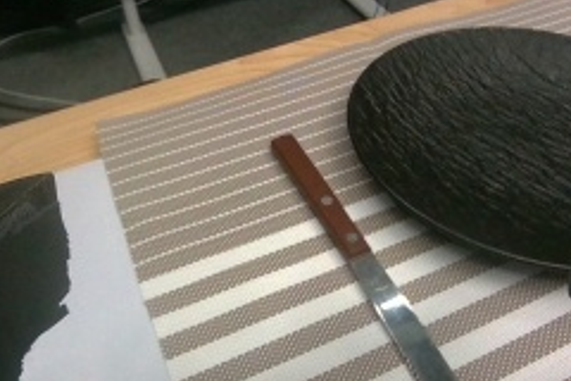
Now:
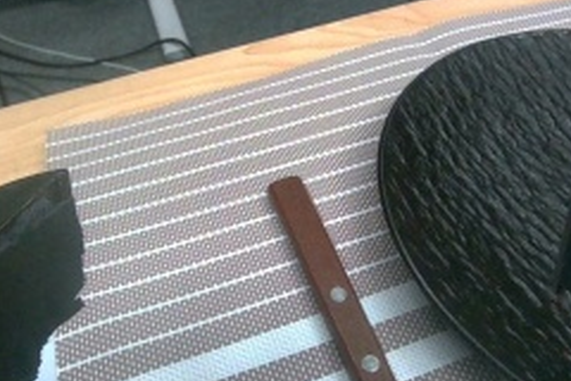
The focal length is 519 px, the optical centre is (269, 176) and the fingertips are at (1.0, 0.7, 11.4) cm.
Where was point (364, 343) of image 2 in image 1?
[345, 226]
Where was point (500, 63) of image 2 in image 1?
[431, 53]
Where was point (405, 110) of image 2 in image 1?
[364, 85]
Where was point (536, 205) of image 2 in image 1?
[459, 142]
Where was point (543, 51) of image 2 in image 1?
[461, 43]
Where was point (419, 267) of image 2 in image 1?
[384, 180]
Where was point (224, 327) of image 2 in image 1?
[248, 231]
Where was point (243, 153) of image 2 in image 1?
[248, 126]
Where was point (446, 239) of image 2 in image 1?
[397, 161]
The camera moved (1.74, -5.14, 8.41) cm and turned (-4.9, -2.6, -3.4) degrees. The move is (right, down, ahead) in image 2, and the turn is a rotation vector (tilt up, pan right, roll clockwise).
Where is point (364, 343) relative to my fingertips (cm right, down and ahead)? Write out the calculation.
Same point in image 1: (345, 226)
Lens distortion: small
Corrected for the turn = (345, 226) rotated by (4.9, 2.6, 3.4) degrees = (367, 187)
Shift in y = 187 − 343 = -156 px
Pixels from centre = 187 − 176 = 11 px
Depth = (focal length × move down − pixels from centre × move ahead) ÷ shift = (519 × (-5.14) − 11 × 8.41) ÷ (-156) = (-2667.66 − 92.51) ÷ (-156) = -2760.17 ÷ (-156) = 17.7 cm
Right of the camera = (x − centre x) × depth ÷ focal length = (364 − 269) × 17.7 ÷ 519 = 3.2 cm
Down from the camera = (y − centre y) × depth ÷ focal length = (343 − 176) × 17.7 ÷ 519 = 5.7 cm
From the fingertips = (right, down, depth) − fingertips = (3.2, 5.7, 17.7) − (1.0, 0.7, 11.4) = (2.2, 5.0, 6.3) cm
Is that point where the fingertips would close? no
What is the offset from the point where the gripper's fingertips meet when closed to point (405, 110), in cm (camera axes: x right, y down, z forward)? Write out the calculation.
Same point in image 1: (364, 85)
Lens distortion: small
Corrected for the turn = (364, 85) rotated by (4.9, 2.6, 3.4) degrees = (397, 44)
Shift in y = 44 − 110 = -66 px
Pixels from centre = 44 − 176 = -132 px
Depth = (focal length × move down − pixels from centre × move ahead) ÷ shift = (519 × (-5.14) − (-132) × 8.41) ÷ (-66) = (-2667.66 − (-1110.12)) ÷ (-66) = -1557.54 ÷ (-66) = 23.6 cm
Right of the camera = (x − centre x) × depth ÷ focal length = (405 − 269) × 23.6 ÷ 519 = 6.2 cm
Down from the camera = (y − centre y) × depth ÷ focal length = (110 − 176) × 23.6 ÷ 519 = -3.0 cm
From the fingertips = (right, down, depth) − fingertips = (6.2, -3.0, 23.6) − (1.0, 0.7, 11.4) = (5.2, -3.7, 12.2) cm
Is that point where the fingertips would close? no
